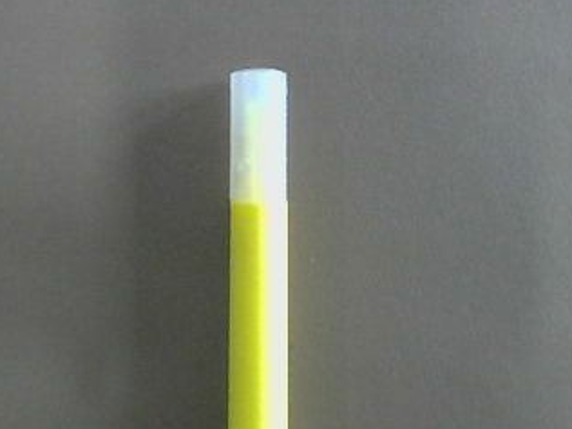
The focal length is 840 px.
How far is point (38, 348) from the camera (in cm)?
23.0
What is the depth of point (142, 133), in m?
0.237
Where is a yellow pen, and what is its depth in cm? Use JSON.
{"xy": [257, 305], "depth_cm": 22.3}
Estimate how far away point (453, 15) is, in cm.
24.3
